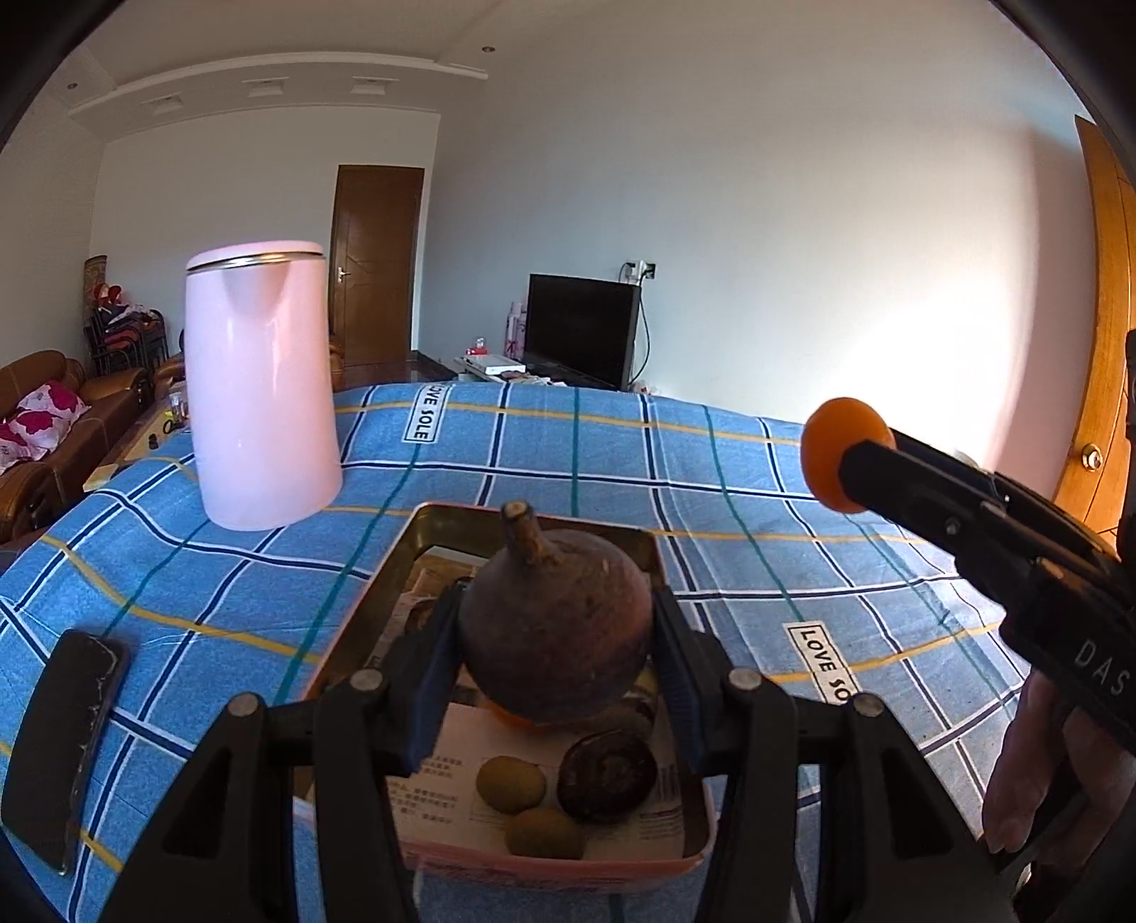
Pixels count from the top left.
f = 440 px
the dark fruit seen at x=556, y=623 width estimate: 1.8 inches
